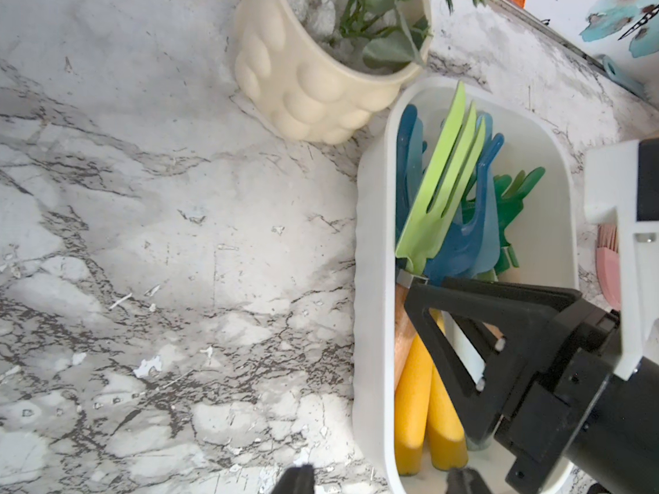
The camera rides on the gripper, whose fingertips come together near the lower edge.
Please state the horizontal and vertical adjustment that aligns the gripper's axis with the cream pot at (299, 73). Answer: left by 0.039 m, then up by 0.080 m
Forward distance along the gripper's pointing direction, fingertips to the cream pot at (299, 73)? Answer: 0.147 m
